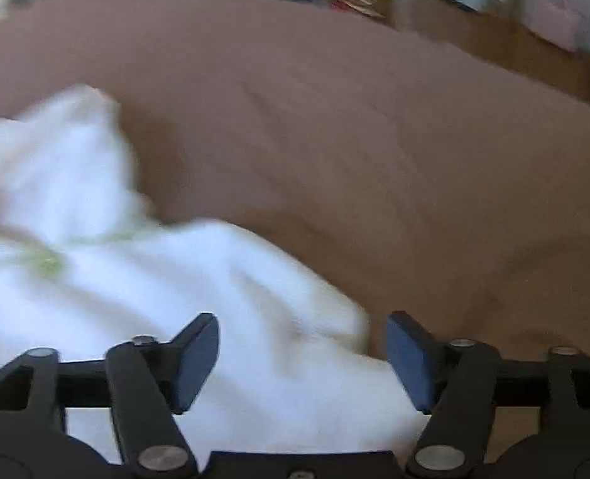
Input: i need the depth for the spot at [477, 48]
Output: ~1983 mm
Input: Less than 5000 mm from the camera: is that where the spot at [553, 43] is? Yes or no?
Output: yes
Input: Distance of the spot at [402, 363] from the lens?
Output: ~118 mm
